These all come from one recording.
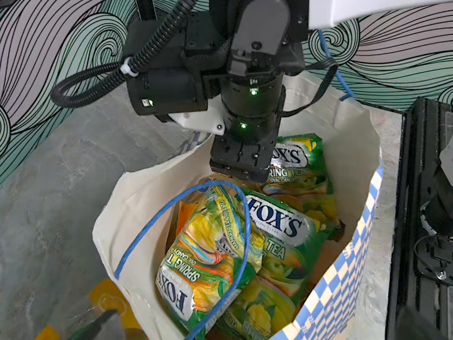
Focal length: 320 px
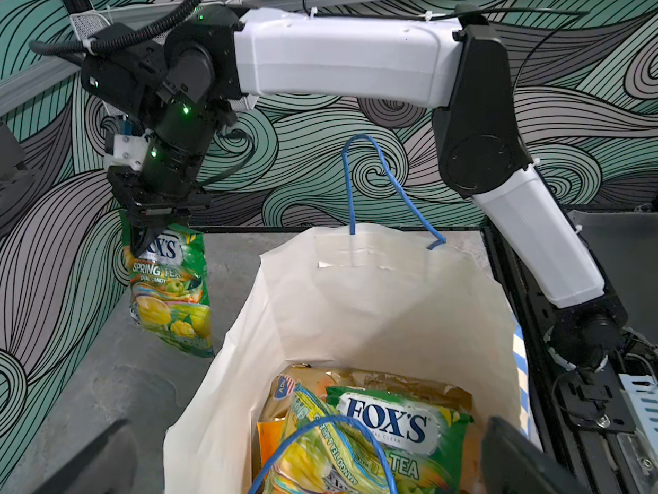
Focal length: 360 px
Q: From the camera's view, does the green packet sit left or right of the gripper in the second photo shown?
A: left
